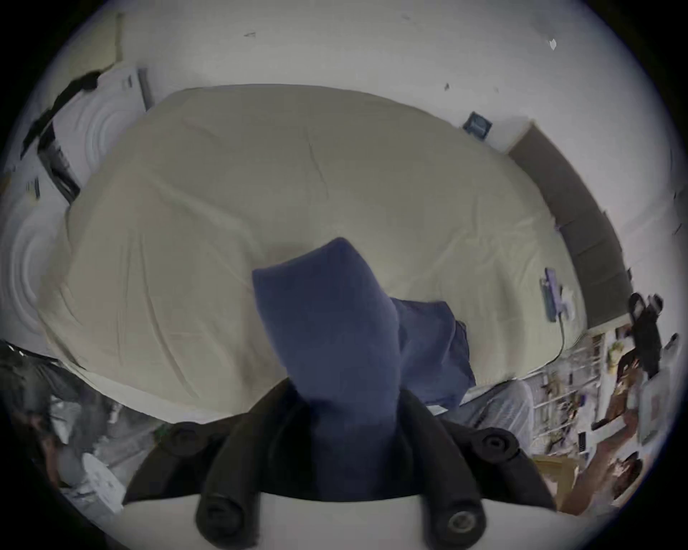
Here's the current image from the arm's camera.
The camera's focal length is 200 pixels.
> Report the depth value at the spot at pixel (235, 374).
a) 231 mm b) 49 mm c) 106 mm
a)
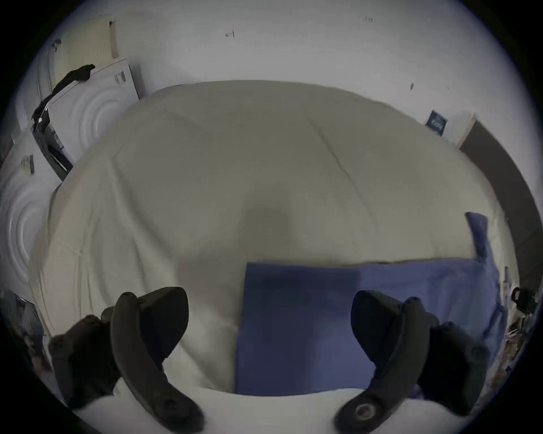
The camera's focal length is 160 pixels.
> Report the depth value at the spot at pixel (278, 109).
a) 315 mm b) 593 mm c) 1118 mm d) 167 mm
a)
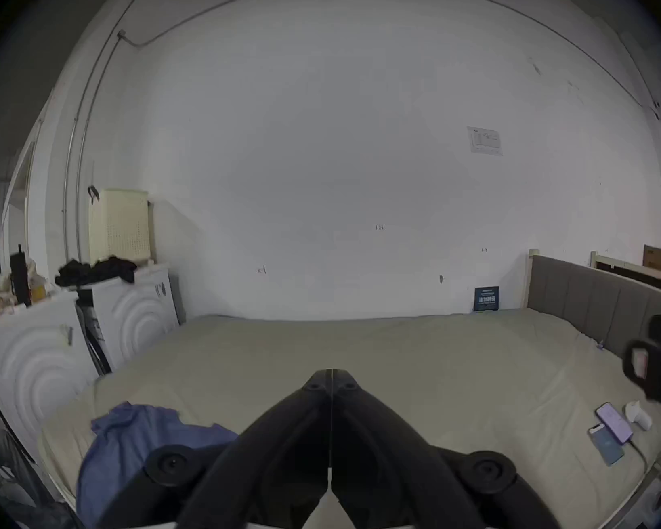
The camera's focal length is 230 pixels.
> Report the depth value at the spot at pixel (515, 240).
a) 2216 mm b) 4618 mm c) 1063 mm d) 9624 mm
c)
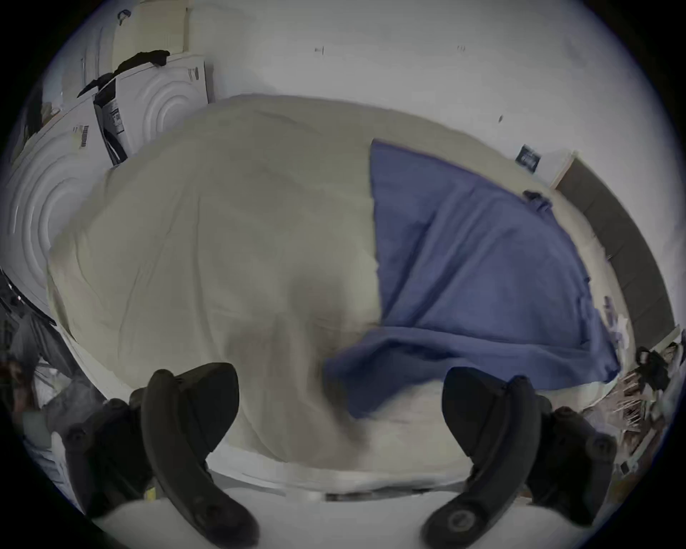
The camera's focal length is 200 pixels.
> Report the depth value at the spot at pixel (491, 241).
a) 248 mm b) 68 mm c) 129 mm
a)
